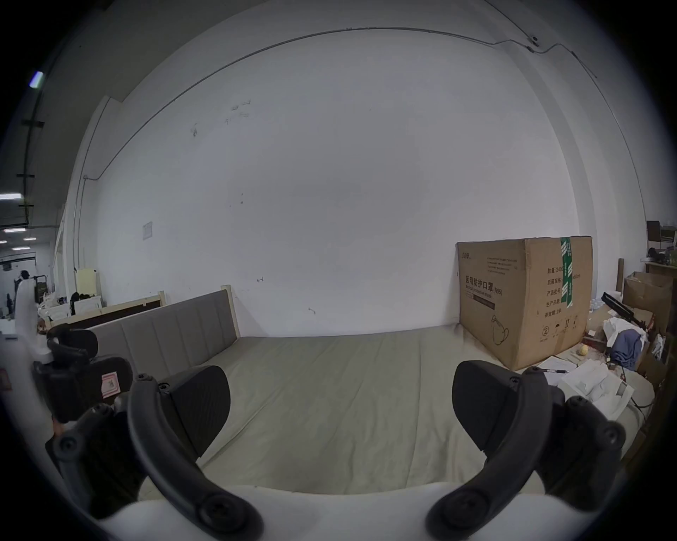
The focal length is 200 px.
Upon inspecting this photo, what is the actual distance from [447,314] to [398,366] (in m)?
0.569

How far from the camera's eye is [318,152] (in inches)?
44.20

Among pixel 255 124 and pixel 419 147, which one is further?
pixel 255 124

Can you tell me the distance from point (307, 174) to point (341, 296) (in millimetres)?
779

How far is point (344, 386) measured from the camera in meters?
0.671

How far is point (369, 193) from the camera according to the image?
1111 millimetres

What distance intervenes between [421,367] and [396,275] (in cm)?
56.3

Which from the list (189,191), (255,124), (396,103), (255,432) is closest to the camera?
(255,432)

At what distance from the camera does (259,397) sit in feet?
2.019

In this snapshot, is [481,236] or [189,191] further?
[189,191]

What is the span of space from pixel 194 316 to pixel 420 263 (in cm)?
132.7

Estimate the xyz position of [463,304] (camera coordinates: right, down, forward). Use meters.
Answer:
(0.740, 0.197, 1.030)

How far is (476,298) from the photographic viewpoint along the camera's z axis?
85.8 centimetres

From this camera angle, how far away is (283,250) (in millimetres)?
1211

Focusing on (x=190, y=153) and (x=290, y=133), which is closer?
(x=290, y=133)

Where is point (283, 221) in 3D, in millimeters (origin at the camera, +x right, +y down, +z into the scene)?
(-342, -306, 1194)

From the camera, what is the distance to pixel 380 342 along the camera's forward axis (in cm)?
101.6

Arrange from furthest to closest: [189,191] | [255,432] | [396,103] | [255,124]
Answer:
1. [189,191]
2. [255,124]
3. [396,103]
4. [255,432]

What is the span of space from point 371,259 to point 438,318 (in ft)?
1.842

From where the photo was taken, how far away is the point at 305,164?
1.141 m

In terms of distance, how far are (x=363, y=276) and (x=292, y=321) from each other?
533 millimetres

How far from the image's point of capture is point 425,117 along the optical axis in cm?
100.0

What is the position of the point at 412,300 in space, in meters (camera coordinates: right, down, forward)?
(0.443, 0.179, 1.134)
